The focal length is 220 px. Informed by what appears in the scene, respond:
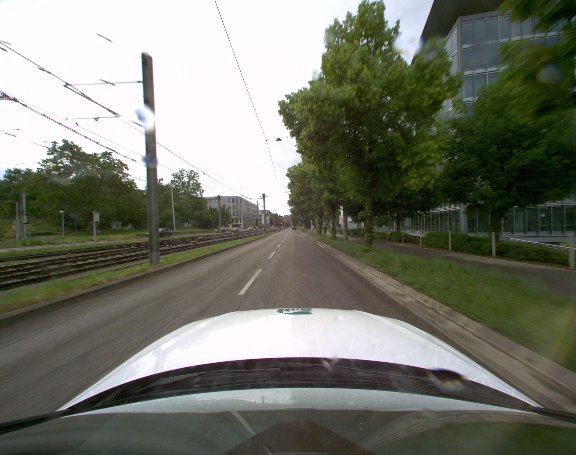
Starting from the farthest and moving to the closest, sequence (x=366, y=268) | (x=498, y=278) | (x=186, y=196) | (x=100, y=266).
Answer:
(x=186, y=196) > (x=100, y=266) > (x=366, y=268) > (x=498, y=278)

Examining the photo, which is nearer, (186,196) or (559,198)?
(559,198)

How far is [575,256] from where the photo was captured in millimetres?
7857

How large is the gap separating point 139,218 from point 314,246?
49042mm

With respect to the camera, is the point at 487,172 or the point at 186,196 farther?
the point at 186,196

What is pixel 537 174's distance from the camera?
28.7 ft

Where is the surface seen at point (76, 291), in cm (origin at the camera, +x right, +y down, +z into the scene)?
(-484, 144, 484)

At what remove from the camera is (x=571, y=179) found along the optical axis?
8.76 meters

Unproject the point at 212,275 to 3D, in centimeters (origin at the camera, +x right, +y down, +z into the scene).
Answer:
(-263, 160, 714)

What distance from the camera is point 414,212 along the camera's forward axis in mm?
18734

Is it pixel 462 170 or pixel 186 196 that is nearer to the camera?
pixel 462 170

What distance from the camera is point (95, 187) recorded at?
42.9 metres

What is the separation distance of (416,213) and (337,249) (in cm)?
1061

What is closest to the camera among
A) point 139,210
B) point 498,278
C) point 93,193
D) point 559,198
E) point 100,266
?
point 498,278

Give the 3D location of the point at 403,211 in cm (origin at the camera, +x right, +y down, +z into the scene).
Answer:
(1035, -133, 2007)

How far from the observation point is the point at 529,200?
9.38 m

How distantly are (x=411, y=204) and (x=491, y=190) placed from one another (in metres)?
9.10

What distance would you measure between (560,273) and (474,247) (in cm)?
496

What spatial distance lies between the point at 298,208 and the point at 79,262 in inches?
2013

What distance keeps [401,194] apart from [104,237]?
43.4m

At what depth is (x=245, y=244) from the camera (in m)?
19.4

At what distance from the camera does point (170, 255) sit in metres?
11.5

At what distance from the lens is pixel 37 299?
4.15m
